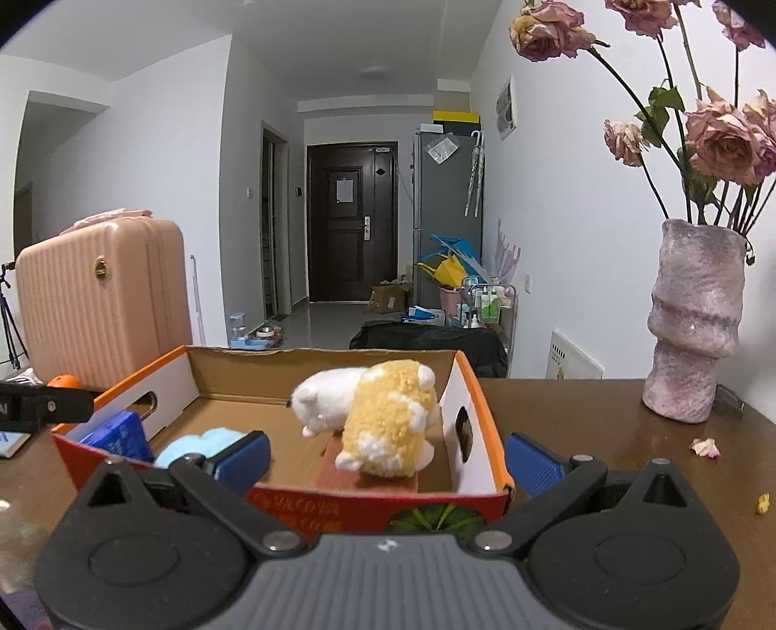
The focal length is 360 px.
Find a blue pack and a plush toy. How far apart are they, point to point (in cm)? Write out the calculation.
Blue pack: at (120, 436), depth: about 23.2 cm
Plush toy: at (394, 399), depth: about 23.1 cm
Difference across the image: about 23.0 cm
Depth difference = 23.2 - 23.1 = 0.1 cm
Distance = sqrt(difference across the image^2 + depth difference^2) = sqrt(23.0^2 + 0.1^2) = 23.0 cm
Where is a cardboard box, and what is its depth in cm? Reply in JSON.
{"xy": [200, 390], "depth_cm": 40.4}
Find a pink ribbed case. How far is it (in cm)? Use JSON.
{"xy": [103, 305], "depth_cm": 33.5}
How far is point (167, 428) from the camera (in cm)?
33.4
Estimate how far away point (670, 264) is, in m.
0.316
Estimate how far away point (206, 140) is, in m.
2.117
